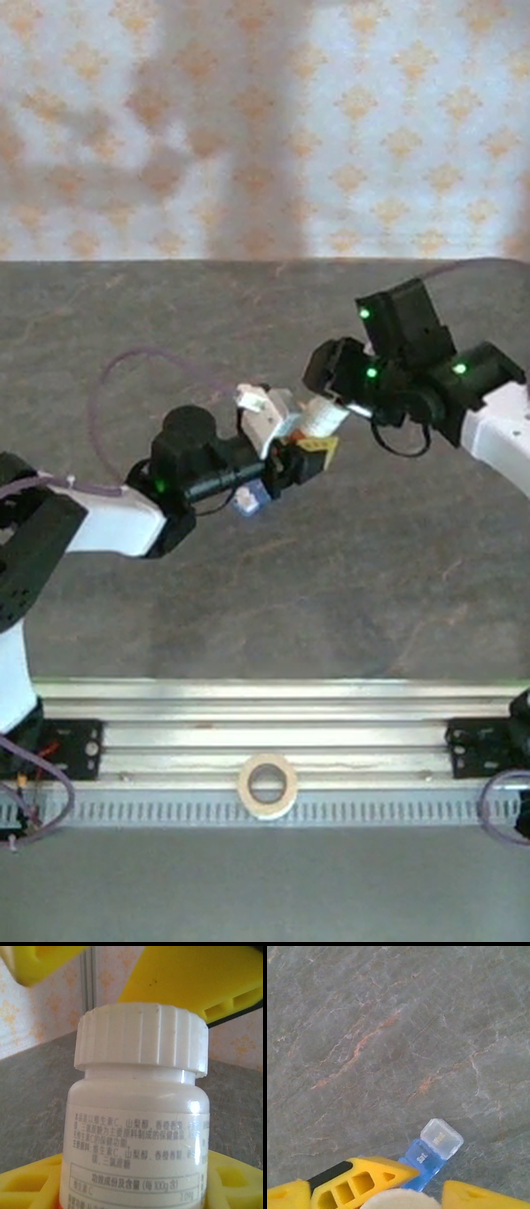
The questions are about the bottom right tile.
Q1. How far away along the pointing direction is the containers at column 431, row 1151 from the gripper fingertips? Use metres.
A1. 0.159 m or so.

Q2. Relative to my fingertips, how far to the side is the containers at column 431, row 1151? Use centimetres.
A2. 5.9 cm right or so.

